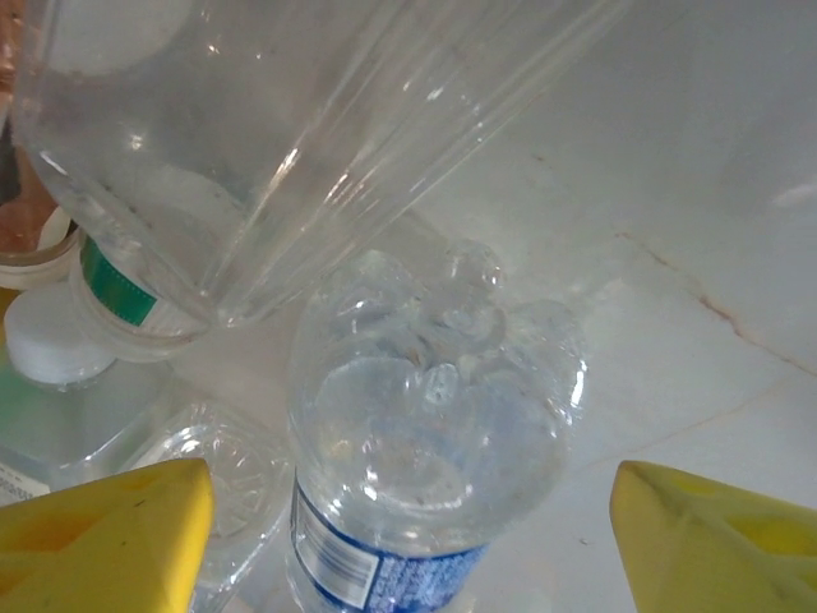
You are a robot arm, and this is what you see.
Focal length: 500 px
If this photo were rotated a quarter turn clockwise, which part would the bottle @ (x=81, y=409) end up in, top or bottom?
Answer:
top
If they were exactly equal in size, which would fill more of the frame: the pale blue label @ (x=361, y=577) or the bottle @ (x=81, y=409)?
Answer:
the pale blue label
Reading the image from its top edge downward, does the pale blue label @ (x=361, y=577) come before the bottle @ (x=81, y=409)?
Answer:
no
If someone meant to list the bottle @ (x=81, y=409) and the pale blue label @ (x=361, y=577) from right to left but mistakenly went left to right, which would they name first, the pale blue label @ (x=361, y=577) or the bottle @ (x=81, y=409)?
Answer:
the bottle
